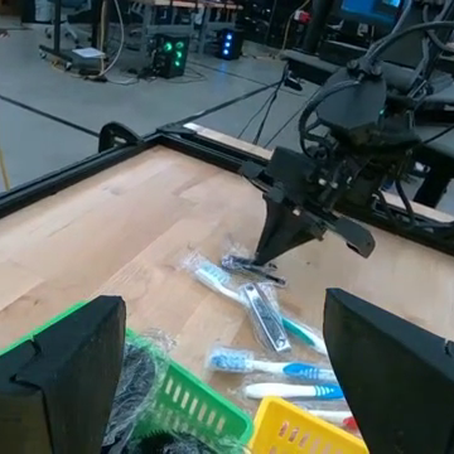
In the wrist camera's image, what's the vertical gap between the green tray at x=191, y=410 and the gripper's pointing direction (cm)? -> Down 14.6 centimetres.
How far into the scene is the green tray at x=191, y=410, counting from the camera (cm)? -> Approx. 26.6 centimetres.
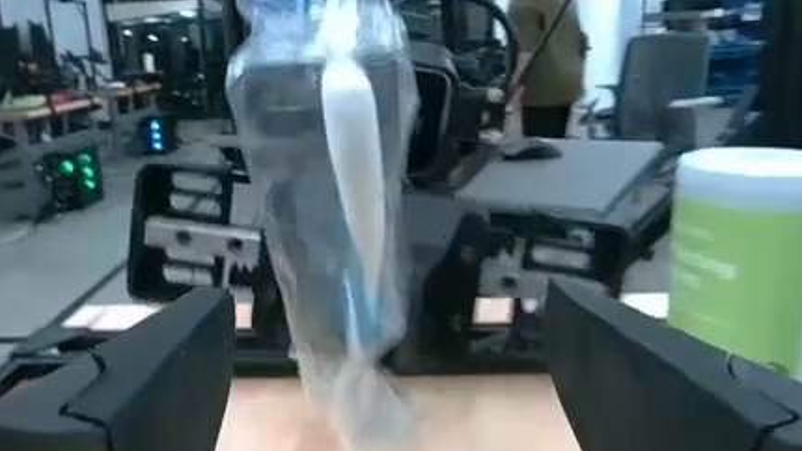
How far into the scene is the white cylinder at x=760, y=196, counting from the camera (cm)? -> Approx. 41.7 centimetres.
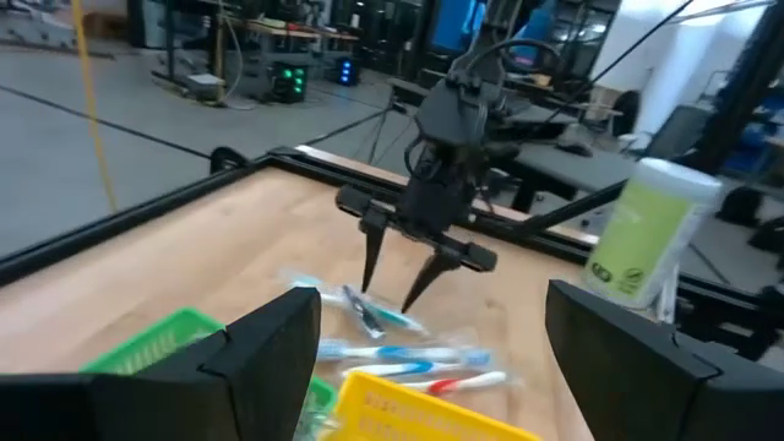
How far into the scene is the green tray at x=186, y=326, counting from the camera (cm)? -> Approx. 31.6 centimetres.
